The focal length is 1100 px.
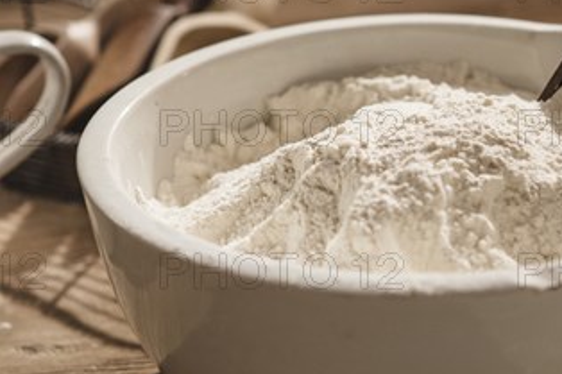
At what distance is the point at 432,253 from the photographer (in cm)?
48

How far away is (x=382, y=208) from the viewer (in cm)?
48

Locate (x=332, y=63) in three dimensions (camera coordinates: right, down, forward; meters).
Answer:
(0.03, -0.08, 0.68)

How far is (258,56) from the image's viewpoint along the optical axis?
660 mm

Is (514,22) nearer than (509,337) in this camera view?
No

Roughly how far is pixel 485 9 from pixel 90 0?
40 centimetres

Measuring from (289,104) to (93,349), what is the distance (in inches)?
7.3

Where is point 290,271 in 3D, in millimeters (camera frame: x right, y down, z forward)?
(4, 33, 437)

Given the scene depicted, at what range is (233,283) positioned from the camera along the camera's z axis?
444 mm

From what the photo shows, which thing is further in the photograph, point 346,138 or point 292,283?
point 346,138

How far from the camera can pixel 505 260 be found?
1.55ft

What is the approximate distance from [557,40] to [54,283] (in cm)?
36

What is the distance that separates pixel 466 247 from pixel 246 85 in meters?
0.22

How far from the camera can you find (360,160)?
516 millimetres

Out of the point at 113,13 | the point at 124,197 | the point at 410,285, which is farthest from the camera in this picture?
the point at 113,13

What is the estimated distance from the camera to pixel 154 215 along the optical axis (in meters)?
0.54

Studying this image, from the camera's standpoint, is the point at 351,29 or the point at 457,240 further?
the point at 351,29

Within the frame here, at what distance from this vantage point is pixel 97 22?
0.95 m

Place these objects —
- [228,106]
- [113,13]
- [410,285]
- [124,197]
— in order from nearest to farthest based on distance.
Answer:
[410,285] < [124,197] < [228,106] < [113,13]

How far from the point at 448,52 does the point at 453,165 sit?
0.19 metres

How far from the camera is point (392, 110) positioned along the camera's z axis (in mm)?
572

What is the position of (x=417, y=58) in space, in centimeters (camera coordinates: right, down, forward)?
(9, -8, 69)

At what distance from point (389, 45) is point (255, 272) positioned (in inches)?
11.2
